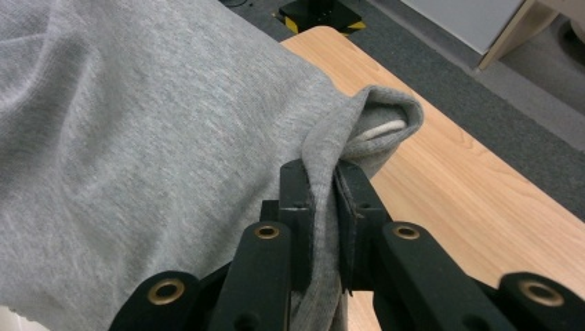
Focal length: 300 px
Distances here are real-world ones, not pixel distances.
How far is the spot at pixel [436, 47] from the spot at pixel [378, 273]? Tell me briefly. Somewhere around 1.614 metres.
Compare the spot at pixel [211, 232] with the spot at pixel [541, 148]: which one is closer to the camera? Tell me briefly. Pretty sure it's the spot at pixel [211, 232].
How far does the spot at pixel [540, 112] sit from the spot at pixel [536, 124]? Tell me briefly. roughly 0.083 metres
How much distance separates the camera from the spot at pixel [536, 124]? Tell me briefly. It's roughly 1.192 metres from the lens.
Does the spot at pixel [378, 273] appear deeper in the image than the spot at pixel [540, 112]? no
